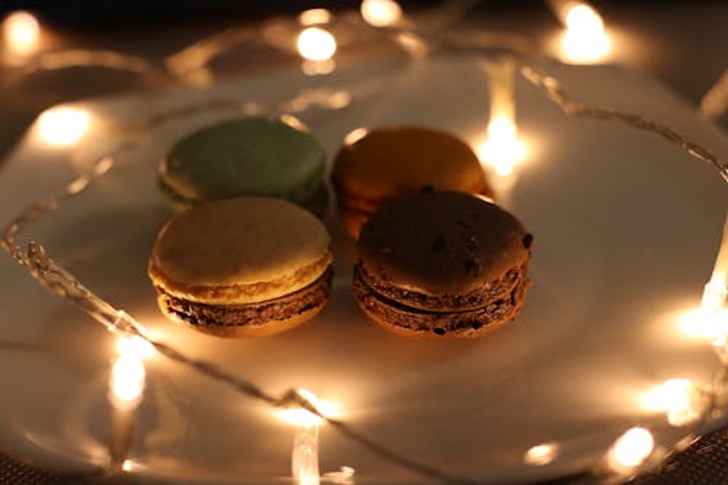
gripper opening for the macaron at column 242, row 267 ... 1.8 inches
real length of the green macaron at column 245, row 165 ... 1.8 inches
the macaron bottom shell at column 436, row 318 distance to camera ... 13.2 inches
dist the macaron bottom shell at column 436, row 318 to the macaron at column 242, row 267 ... 1.9 inches
distance from camera to the orange macaron at column 401, row 169 ... 14.8 inches
